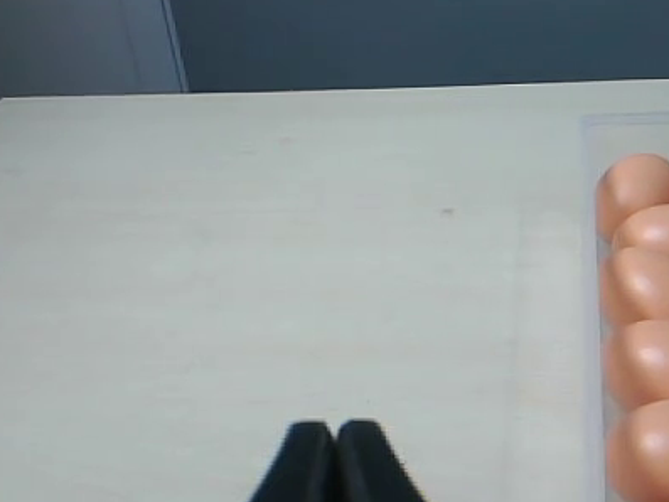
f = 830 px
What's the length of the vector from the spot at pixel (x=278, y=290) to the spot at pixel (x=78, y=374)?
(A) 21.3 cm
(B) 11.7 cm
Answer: (B)
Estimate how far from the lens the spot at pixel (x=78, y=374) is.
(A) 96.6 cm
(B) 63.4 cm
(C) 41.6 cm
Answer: (C)
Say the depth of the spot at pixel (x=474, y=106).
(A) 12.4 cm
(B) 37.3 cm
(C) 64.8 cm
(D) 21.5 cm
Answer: (C)
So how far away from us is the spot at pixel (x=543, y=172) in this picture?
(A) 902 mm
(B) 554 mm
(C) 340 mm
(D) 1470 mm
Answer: (B)
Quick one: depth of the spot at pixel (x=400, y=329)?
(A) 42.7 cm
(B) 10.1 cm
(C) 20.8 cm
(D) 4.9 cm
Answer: (A)
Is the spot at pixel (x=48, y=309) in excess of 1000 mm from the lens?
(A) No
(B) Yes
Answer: (A)
